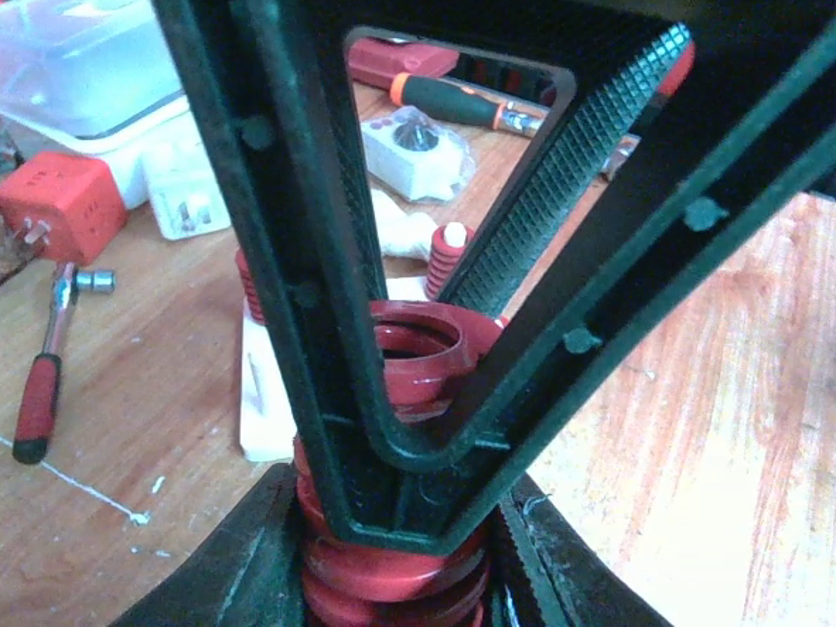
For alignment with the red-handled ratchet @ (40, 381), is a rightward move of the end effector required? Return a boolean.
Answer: false
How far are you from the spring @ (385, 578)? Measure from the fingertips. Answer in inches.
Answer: approximately 1.0 in
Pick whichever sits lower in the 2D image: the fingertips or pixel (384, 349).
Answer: the fingertips
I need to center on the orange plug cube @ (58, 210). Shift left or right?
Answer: left
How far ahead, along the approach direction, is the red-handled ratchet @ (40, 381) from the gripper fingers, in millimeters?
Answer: approximately 197 mm
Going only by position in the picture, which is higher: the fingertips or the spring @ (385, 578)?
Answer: the fingertips
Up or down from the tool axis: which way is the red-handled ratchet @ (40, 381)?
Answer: down
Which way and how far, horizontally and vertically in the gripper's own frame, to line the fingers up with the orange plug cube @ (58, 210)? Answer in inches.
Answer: left: 9.3 in, then down: 1.6 in
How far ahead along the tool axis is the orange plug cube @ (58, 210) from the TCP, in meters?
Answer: approximately 0.294 m
